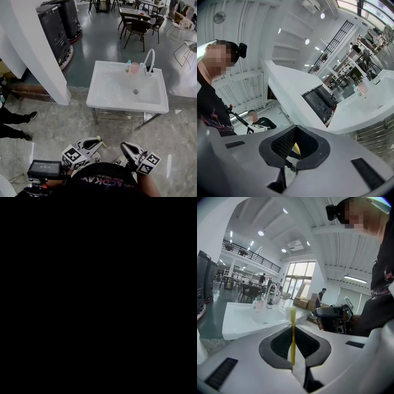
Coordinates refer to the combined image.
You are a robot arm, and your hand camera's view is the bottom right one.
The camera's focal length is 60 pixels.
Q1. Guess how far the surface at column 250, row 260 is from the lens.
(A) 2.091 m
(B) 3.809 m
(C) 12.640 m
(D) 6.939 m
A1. B

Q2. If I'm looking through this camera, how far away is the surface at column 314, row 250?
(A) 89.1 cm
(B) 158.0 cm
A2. B

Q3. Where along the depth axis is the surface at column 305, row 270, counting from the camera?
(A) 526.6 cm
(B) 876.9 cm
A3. A

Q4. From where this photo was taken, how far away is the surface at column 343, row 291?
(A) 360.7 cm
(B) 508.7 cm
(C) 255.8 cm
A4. A

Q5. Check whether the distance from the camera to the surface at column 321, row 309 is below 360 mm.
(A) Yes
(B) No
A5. A

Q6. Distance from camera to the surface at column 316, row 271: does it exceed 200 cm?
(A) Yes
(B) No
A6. A

